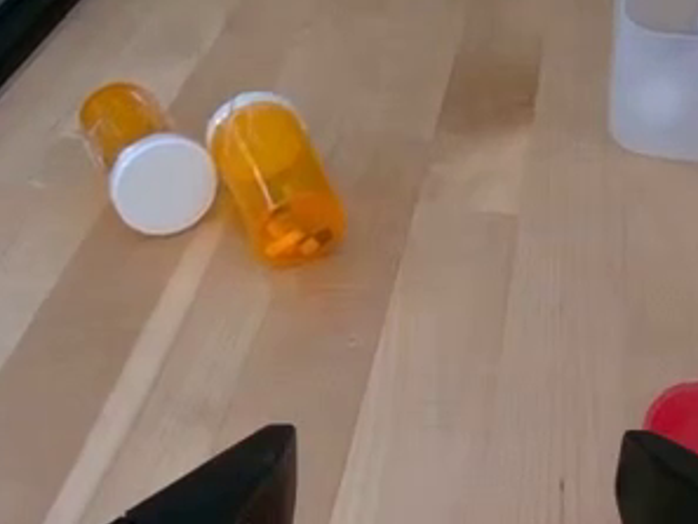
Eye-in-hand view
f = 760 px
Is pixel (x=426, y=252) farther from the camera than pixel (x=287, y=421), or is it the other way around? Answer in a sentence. It would be pixel (x=426, y=252).
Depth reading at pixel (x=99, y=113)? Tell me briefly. About 0.353m from the camera.
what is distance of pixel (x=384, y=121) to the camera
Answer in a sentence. The depth is 0.399m.
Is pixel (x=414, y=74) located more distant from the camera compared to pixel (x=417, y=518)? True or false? True.
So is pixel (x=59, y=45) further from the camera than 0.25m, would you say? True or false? True.
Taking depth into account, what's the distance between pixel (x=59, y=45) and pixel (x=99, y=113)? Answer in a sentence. It's about 0.137m.
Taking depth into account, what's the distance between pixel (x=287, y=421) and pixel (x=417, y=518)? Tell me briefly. Roughly 0.060m.
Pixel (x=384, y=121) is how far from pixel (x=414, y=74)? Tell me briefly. Looks like 0.046m.
